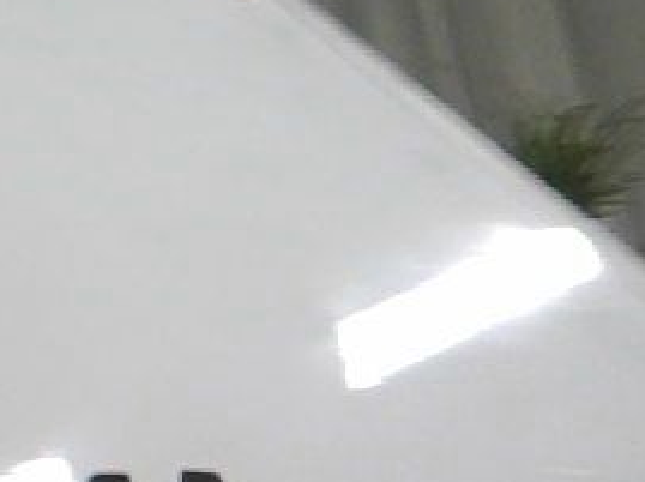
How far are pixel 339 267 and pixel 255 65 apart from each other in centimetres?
18.4

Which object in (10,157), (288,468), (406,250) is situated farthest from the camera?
(406,250)

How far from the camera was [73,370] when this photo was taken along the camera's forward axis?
474mm

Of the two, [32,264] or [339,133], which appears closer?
[32,264]

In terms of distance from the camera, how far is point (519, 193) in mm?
739

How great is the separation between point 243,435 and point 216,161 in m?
0.190

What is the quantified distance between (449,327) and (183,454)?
0.618 feet

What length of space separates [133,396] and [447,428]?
152 millimetres

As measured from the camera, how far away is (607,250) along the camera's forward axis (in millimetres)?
733

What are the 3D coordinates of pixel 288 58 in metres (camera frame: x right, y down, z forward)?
(-0.021, -0.116, 0.757)

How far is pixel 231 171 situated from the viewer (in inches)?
24.85

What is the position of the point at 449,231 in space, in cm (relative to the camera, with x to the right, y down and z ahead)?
(6.9, -0.5, 67.4)

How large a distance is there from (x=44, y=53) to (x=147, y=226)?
14.7 centimetres

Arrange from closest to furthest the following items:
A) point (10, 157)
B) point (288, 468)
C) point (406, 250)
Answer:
point (288, 468) → point (10, 157) → point (406, 250)

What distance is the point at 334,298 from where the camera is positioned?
58.5 cm

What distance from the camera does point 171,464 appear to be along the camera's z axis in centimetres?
46.0

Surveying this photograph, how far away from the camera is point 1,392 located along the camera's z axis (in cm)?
45.0

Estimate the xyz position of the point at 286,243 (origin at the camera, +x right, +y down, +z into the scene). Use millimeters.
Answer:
(-18, 1, 601)

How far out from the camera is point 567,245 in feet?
2.342

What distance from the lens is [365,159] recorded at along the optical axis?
69.5 cm

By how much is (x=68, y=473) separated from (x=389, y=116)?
1.246ft

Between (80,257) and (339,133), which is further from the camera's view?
(339,133)

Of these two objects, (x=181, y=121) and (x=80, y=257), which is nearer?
(x=80, y=257)
